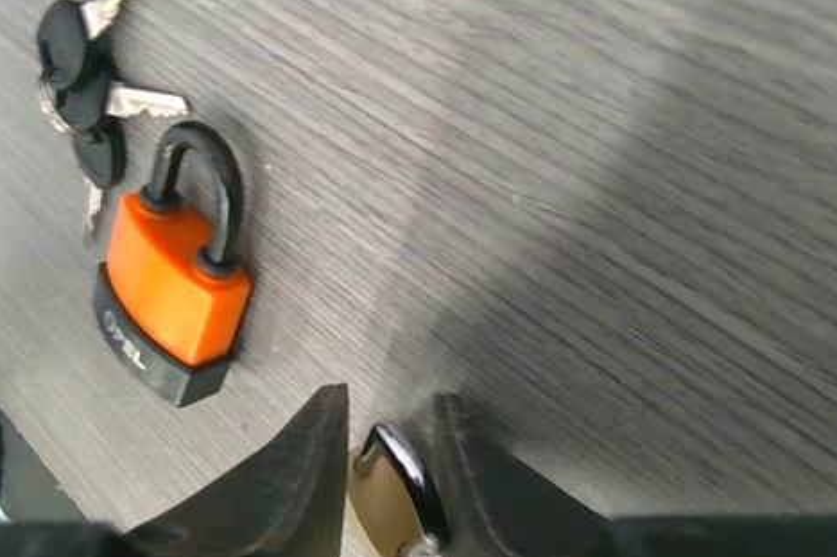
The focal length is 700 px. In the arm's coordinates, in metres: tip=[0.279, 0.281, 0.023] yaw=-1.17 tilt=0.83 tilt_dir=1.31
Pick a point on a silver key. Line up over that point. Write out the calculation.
Silver key: at (97, 11)
Where the gripper would land: (416, 393)
Gap right in the image ≈ -0.099 m
Gap up in the image ≈ 0.078 m
Image right, in the arm's axes = (cos(yaw), sin(yaw)) = (cos(-1.17), sin(-1.17)) = (0.390, -0.921)
Image up, in the arm's axes = (-sin(yaw), cos(yaw)) = (0.921, 0.390)
Move = gap right × image right + gap up × image up = -0.099 × (0.390, -0.921) + 0.078 × (0.921, 0.390) = (0.033, 0.122) m
New position = tip + move = (0.279, 0.281) + (0.033, 0.122) = (0.312, 0.403) m
Length of the move = √(0.033² + 0.122²) = 0.126 m
Lined up to begin with (within 0.02 m)? 0.126 ≥ 0.02, so no
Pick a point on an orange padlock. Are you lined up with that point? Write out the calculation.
Orange padlock: at (172, 289)
Where the gripper would land: (416, 393)
Gap right in the image ≈ -0.061 m
Gap up in the image ≈ 0.014 m
Image right, in the arm's axes = (cos(yaw), sin(yaw)) = (cos(-1.17), sin(-1.17)) = (0.390, -0.921)
Image up, in the arm's axes = (-sin(yaw), cos(yaw)) = (0.921, 0.390)
Move = gap right × image right + gap up × image up = -0.061 × (0.390, -0.921) + 0.014 × (0.921, 0.390) = (-0.011, 0.062) m
New position = tip + move = (0.279, 0.281) + (-0.011, 0.062) = (0.268, 0.343) m
Length of the move = √((-0.011)² + 0.062²) = 0.063 m
Lined up (within 0.02 m)? 0.063 ≥ 0.02, so no
